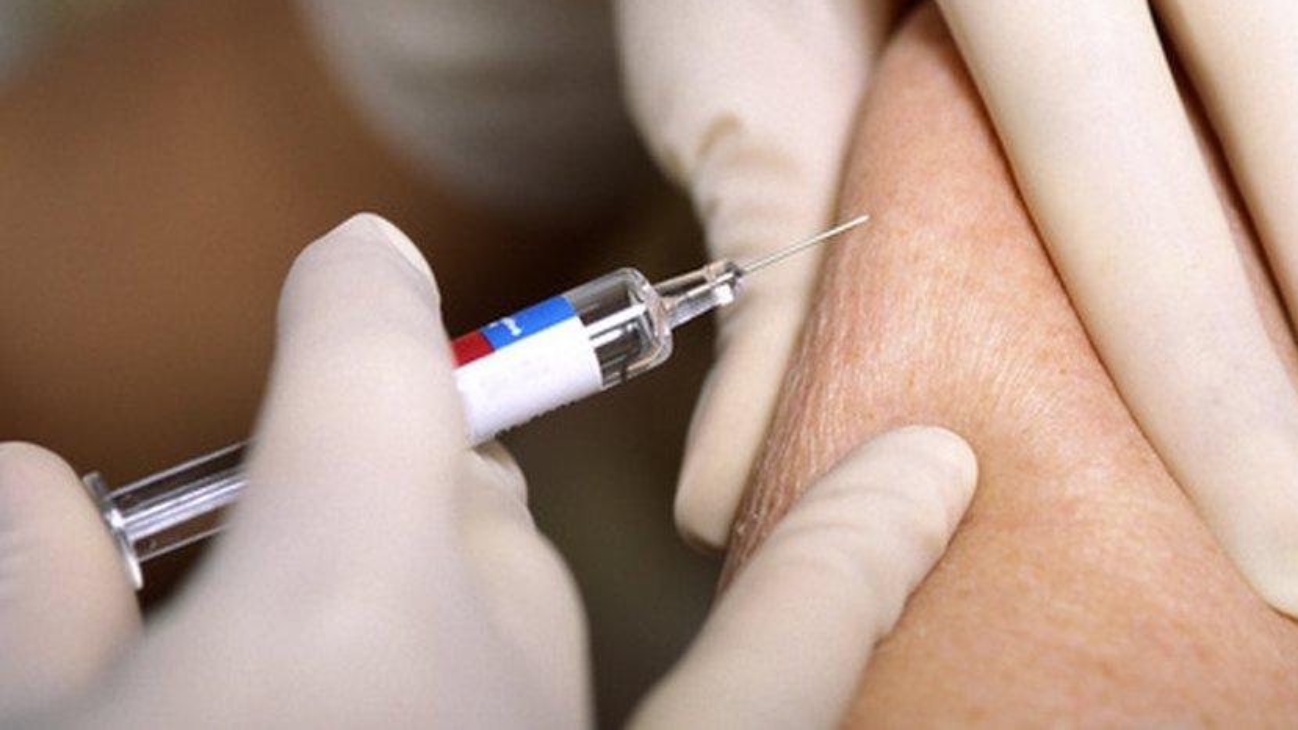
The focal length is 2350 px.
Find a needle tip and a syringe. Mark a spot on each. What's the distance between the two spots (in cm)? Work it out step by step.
Needle tip: pixel (805, 243), depth ~ 27.9 cm
Syringe: pixel (486, 386), depth ~ 25.7 cm
Gap in the image plane ~ 3.9 cm
Depth gap = 27.9 - 25.7 = 2.2 cm
Straight-line distance = sqrt(gap in the image plane**2 + depth gap**2) = sqrt(3.9**2 + 2.2**2) = 4.5 cm
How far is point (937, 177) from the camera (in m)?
0.284
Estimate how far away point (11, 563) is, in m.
0.240
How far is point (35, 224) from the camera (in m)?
0.353
